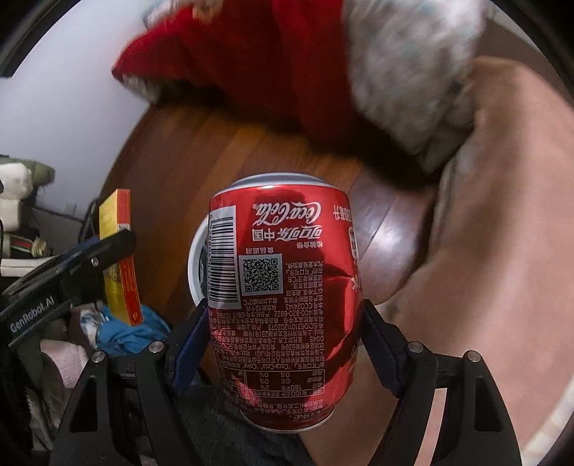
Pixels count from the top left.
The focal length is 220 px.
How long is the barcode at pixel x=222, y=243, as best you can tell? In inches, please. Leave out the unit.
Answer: 1.7
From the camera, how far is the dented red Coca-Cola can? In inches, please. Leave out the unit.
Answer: 3.3
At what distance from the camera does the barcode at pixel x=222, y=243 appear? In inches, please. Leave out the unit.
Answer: 3.6
